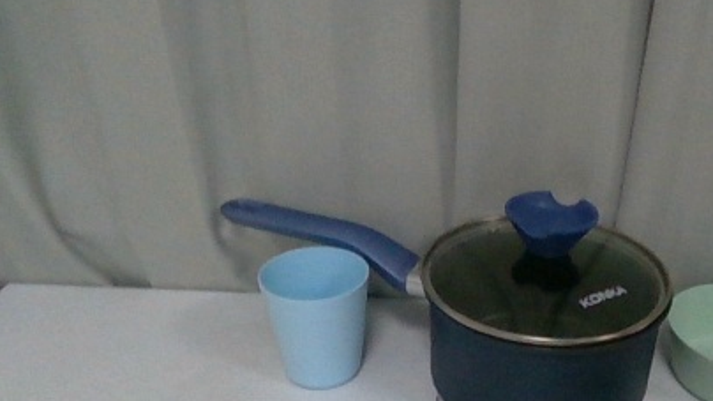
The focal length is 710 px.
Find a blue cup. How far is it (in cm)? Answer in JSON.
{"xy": [315, 340], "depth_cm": 48.3}
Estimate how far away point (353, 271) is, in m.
0.51
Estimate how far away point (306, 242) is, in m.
0.57
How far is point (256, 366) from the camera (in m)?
0.54
